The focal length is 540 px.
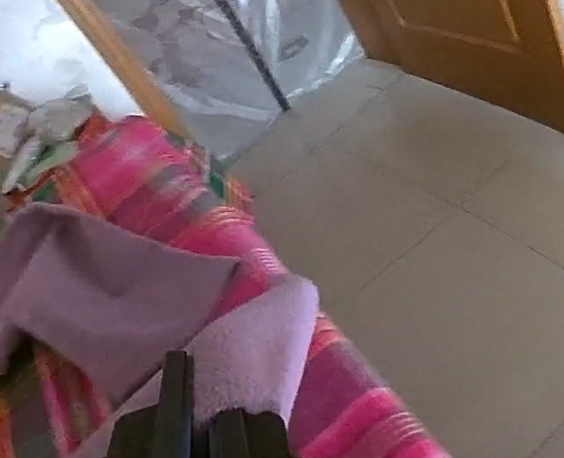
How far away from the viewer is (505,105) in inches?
55.72

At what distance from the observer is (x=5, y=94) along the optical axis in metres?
1.17

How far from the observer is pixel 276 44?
1.89 meters

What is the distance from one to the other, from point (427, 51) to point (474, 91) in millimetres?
204

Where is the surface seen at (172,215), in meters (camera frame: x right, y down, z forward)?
(-0.080, -0.010, 0.387)

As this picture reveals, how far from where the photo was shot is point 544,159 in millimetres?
1210

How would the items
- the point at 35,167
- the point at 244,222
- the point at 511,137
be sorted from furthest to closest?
1. the point at 511,137
2. the point at 35,167
3. the point at 244,222

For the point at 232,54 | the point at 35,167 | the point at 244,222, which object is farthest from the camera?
the point at 232,54

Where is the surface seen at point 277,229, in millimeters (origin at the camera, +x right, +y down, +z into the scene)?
(-14, 0, 1543)

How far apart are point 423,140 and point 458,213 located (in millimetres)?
332

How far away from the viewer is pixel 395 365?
103.0 centimetres

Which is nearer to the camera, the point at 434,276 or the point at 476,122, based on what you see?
the point at 434,276

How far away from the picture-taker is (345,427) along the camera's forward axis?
19.9 centimetres

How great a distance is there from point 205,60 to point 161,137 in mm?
1363

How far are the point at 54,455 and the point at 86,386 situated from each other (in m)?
0.05

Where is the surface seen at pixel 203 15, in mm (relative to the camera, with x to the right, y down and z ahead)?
(-252, -733, 1720)

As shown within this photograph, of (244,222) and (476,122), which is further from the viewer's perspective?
(476,122)

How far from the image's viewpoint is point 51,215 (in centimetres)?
36.7

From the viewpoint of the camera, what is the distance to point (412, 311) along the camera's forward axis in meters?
1.10

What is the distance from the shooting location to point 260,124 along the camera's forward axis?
77.96 inches

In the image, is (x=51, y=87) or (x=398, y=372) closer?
(x=398, y=372)

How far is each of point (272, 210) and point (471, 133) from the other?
2.073 feet

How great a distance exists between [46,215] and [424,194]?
1114 millimetres
